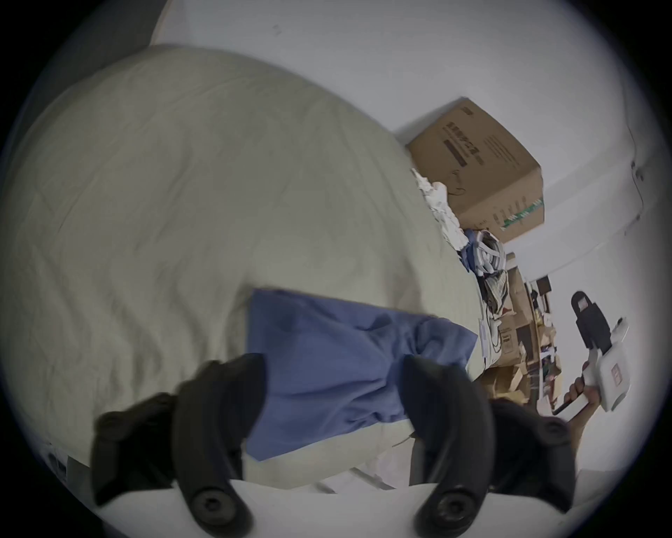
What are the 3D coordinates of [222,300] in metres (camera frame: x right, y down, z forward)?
(-0.109, 0.029, 0.169)

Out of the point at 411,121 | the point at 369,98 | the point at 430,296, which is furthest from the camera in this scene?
the point at 411,121

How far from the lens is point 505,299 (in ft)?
2.449

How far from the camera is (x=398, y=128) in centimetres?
90.2

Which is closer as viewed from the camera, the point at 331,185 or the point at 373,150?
the point at 331,185

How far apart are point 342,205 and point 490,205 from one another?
0.687m

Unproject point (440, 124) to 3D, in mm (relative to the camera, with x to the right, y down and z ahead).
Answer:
(569, -791, 798)

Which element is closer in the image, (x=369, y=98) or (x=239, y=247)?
(x=239, y=247)

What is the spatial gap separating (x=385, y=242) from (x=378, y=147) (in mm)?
462

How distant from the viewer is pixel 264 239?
0.222 m

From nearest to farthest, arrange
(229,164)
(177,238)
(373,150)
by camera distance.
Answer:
1. (177,238)
2. (229,164)
3. (373,150)

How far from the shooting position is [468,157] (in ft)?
2.189

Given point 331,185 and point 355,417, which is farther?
point 331,185

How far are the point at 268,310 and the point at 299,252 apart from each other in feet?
0.297

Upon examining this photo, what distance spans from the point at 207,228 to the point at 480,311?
88.2cm

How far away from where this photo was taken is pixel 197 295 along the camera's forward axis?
0.509 feet

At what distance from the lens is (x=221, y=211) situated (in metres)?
0.200

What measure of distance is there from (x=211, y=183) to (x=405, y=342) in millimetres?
350

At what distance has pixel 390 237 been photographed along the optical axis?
0.393 m

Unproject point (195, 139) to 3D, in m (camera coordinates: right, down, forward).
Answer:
(-0.208, -0.192, 0.203)

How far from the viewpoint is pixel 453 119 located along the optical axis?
725 mm

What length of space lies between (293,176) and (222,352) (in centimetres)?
26.7

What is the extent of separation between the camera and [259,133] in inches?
11.28
